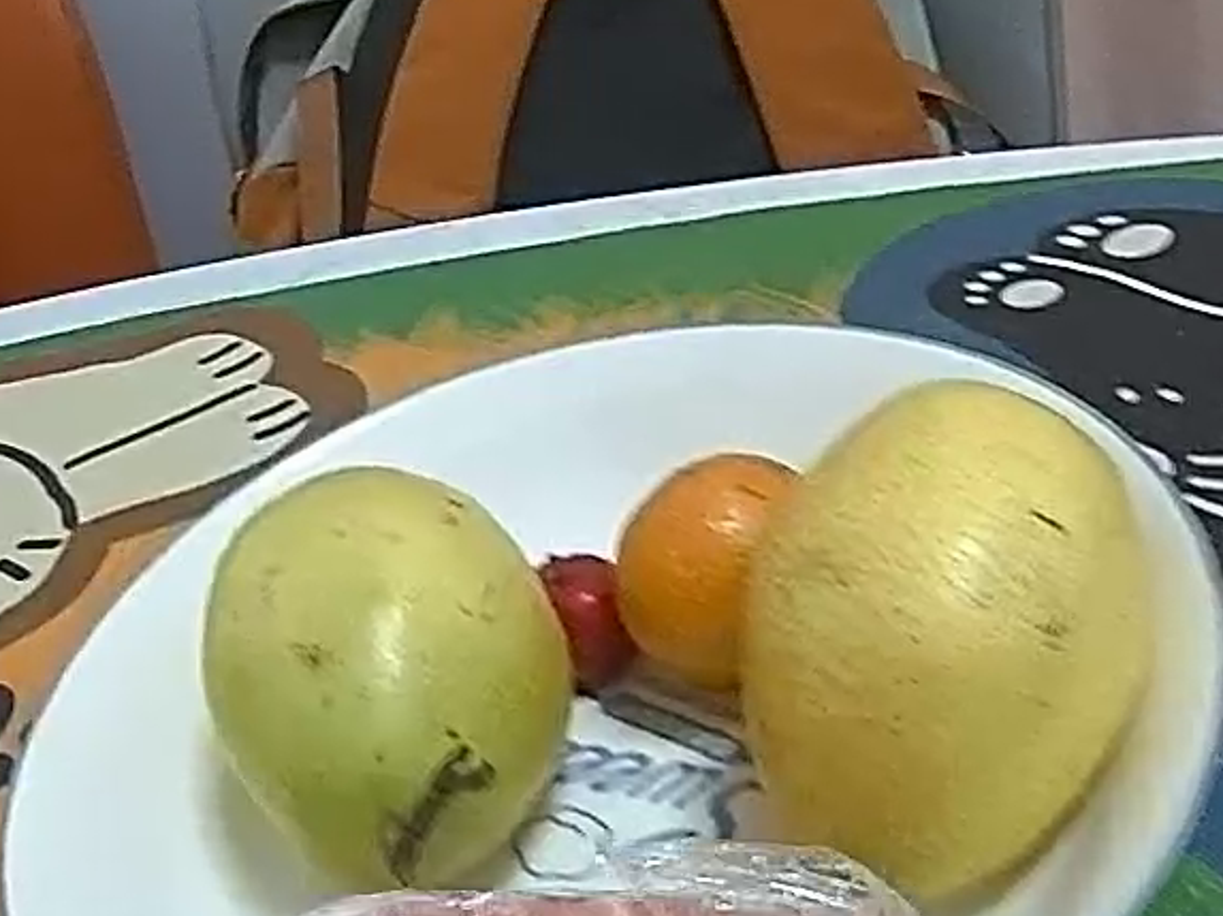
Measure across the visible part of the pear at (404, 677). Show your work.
Actual size ≈ 6.1 cm
Edge pixels: (204, 685), (575, 672)
Size in pixels = √((575 − 204)² + (685 − 672)²) = 371 px
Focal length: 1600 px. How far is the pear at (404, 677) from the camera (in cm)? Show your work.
Depth = focal length × actual size ÷ size in pixels = 1600 × 6.1 ÷ 371 = 26.3 cm
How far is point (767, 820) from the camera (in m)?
0.266
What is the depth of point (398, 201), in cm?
71.2
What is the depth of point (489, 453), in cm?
33.4
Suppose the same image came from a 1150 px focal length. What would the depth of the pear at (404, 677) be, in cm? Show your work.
Depth = focal length × actual size ÷ size in pixels = 1150 × 6.1 ÷ 371 = 18.9 cm
